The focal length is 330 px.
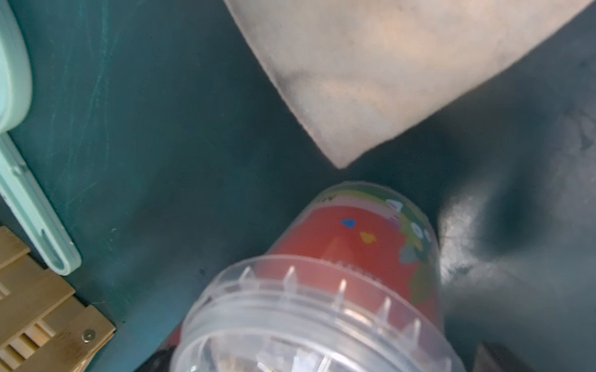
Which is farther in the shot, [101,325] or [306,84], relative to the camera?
[101,325]

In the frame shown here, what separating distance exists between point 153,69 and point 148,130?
26mm

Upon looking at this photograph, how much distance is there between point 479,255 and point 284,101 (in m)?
0.087

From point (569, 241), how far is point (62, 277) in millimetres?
270

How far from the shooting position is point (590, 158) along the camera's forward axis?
9.1cm

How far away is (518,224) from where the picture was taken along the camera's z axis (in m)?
0.106

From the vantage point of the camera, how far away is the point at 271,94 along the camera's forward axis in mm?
122

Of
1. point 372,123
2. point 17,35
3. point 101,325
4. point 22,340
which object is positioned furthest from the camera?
point 101,325

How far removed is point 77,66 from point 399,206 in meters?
0.146

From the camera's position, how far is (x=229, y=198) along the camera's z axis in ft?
0.492

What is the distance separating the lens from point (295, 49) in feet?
0.351

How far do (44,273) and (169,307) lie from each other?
0.290ft

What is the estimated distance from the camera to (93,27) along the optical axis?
0.141 m

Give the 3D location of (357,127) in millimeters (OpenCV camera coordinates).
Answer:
(20, -18, 109)

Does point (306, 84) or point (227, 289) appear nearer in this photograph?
point (227, 289)

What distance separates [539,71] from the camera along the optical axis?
0.287ft

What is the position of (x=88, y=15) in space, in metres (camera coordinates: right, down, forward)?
(-0.082, -0.063, 0.139)

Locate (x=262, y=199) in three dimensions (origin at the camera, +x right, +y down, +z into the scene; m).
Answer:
(-0.014, 0.005, 0.143)

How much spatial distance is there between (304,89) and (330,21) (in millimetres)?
23

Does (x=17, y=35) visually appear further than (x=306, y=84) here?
Yes

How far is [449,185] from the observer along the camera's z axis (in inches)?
4.32

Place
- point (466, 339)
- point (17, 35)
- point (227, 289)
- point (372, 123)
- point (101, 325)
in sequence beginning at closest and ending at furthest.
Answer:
point (227, 289) → point (372, 123) → point (466, 339) → point (17, 35) → point (101, 325)

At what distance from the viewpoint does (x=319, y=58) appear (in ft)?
0.336
